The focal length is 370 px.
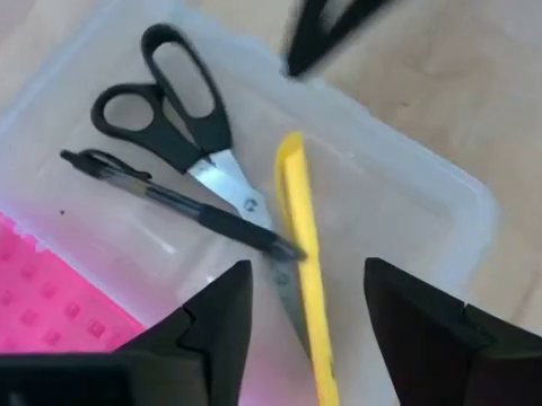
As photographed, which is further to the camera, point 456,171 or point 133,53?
point 133,53

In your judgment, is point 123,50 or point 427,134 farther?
point 123,50

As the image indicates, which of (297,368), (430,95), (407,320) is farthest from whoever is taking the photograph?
(430,95)

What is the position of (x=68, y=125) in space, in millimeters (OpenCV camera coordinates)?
(-114, -43, 205)

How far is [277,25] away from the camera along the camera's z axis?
0.205 m

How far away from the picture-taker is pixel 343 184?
7.34 inches

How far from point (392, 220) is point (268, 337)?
0.083 metres

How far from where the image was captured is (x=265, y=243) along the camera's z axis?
17.6 centimetres

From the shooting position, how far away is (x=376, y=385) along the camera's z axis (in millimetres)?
169

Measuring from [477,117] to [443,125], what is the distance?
0.018m

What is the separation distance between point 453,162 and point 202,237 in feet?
0.436

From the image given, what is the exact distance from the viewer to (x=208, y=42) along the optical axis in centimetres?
20.7

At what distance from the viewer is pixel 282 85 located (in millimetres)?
199

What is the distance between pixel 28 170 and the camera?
0.202 meters

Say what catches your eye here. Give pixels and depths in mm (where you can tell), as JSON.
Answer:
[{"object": "black pen", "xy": [181, 209], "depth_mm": 183}, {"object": "yellow pen", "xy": [304, 259], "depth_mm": 170}, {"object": "clear tray", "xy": [405, 192]}]

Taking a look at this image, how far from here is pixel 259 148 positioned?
19.3 centimetres

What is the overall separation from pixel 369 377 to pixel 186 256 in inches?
4.15

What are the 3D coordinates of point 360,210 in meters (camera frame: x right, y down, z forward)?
(0.045, 0.004, 0.183)
